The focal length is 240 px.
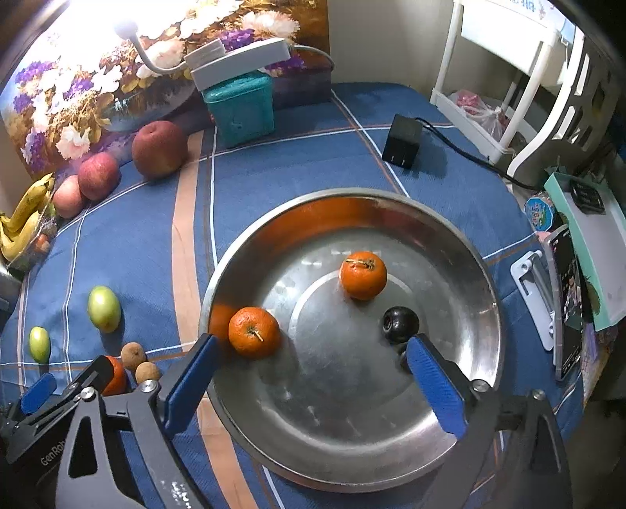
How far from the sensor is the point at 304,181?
0.787 ft

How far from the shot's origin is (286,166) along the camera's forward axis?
25.0 cm

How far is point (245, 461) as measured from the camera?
13.8cm

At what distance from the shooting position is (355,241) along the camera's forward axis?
21.0 cm

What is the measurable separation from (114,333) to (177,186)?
18.2 cm

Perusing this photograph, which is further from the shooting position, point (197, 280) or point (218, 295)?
point (197, 280)

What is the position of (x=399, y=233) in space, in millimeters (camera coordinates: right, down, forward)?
(79, -32, 205)

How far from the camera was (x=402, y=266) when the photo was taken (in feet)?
0.66

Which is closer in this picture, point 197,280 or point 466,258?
point 466,258

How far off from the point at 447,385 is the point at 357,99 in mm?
414

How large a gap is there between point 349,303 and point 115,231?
0.29 m

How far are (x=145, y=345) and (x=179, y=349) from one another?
40 millimetres

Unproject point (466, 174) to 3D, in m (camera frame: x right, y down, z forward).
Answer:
(0.207, -0.127, 0.253)

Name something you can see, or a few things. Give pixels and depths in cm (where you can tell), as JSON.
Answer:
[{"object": "white rack", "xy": [529, 92]}, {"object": "black adapter", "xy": [403, 141], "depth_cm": 22.1}, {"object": "dark plum", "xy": [400, 323], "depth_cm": 16.0}, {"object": "steel bowl", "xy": [462, 243], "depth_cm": 17.5}]

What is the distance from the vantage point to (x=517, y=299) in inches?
7.29

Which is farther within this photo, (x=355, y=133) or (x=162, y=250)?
(x=355, y=133)

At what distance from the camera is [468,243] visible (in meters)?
0.17

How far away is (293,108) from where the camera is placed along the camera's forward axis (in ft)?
1.01
